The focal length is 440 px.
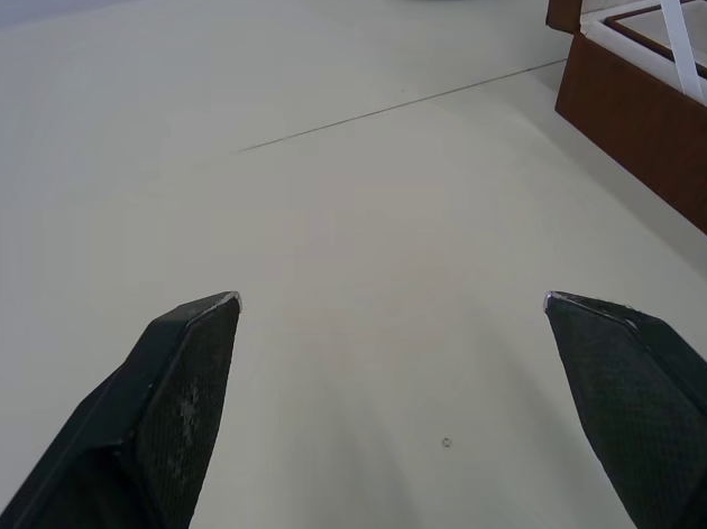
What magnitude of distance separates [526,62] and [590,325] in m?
0.322

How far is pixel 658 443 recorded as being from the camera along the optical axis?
65mm

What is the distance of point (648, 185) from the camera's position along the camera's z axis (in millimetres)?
241

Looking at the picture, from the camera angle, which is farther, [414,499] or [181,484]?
[414,499]

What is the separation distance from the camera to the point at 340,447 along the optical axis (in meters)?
0.163

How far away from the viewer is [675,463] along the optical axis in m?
0.062

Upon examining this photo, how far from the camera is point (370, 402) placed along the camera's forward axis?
173 mm

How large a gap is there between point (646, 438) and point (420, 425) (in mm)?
105

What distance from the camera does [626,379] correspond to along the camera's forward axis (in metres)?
0.072

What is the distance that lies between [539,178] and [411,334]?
132 mm

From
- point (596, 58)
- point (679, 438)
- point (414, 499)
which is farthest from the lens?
point (596, 58)

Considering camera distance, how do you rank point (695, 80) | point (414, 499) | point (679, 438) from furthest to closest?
point (695, 80) > point (414, 499) > point (679, 438)

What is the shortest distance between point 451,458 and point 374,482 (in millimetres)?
28

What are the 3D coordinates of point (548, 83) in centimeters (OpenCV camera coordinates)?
(14.2, -13.2, 32.0)

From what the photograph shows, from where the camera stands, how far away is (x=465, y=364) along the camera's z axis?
0.581 feet

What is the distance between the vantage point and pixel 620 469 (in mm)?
74

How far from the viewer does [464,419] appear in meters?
0.163

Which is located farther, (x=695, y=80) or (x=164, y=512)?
(x=695, y=80)

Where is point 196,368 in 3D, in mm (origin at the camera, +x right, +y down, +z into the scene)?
(-26, 17, 74)

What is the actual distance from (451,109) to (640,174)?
0.126 meters

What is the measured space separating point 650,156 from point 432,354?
0.167m

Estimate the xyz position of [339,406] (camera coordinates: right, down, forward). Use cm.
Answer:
(-0.5, 5.5, 17.3)

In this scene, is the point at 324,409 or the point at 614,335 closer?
the point at 614,335
